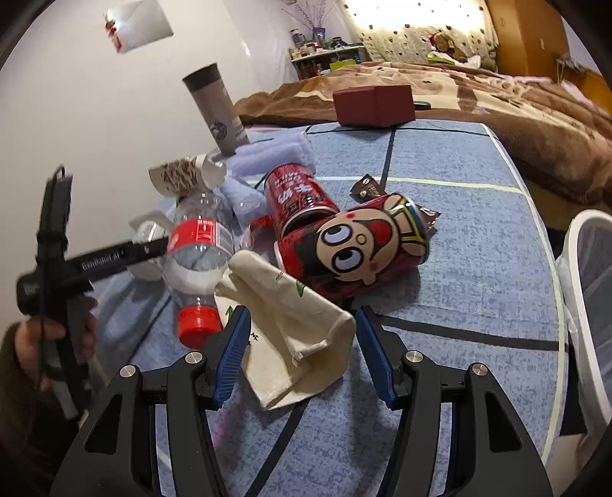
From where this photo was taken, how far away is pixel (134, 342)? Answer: 17.3 centimeters
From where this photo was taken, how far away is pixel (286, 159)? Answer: 20.1 centimeters
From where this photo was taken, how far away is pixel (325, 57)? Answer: 174.2 centimeters
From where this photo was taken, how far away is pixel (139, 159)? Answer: 92.1 centimeters
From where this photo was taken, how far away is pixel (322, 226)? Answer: 12.6 centimeters
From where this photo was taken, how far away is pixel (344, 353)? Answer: 10.7 centimeters
